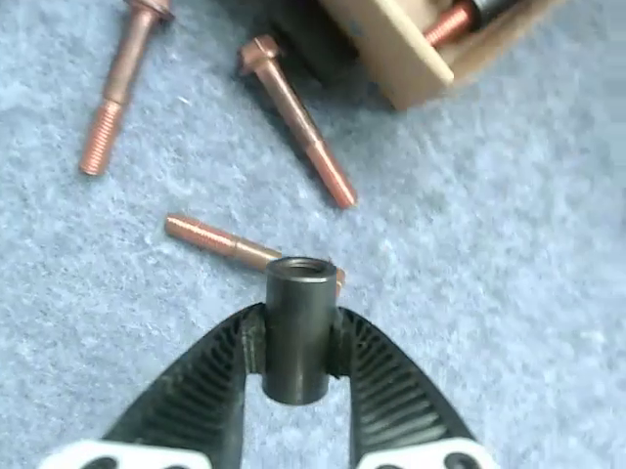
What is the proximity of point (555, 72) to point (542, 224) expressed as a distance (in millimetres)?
65

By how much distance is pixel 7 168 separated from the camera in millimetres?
171

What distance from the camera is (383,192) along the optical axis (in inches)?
7.32

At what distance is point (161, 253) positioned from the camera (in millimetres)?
180

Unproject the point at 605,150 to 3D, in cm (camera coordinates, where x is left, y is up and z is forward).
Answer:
(-12.3, 3.7, 19.4)

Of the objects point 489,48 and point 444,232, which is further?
point 444,232

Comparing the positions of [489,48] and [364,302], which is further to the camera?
[364,302]

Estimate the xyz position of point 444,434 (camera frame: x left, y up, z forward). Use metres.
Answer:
(-0.022, -0.036, 0.080)

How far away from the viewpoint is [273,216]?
18.3cm

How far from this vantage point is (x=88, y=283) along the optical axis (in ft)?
0.586

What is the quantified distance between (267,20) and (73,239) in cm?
11.6

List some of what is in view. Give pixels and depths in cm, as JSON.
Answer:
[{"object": "copper-tipped rod", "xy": [452, 21], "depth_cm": 16.8}, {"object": "grey carpet", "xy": [509, 245], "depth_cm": 19.3}, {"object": "cardboard box", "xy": [391, 59], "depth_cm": 14.9}, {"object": "dark sleeve", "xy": [298, 294], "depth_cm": 11.0}]

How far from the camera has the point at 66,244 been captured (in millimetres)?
176

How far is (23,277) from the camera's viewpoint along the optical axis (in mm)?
176

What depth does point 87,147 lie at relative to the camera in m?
0.169

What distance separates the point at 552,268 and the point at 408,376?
0.429 ft

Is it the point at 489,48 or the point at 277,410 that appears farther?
the point at 277,410

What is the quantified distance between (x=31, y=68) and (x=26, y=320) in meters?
0.099
